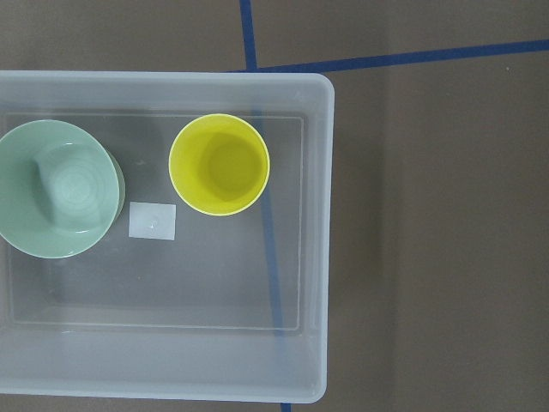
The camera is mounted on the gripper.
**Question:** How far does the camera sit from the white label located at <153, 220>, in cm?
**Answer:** Approx. 39.2 cm.

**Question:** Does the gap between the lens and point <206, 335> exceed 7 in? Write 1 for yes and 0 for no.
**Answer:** 1

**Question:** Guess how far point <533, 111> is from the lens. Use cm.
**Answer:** Approx. 37.9 cm.

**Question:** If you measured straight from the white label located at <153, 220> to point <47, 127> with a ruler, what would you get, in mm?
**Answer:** Approx. 123 mm.

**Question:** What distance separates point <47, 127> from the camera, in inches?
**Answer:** Approx. 13.9 in.

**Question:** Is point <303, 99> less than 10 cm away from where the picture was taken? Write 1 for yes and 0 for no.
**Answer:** 0

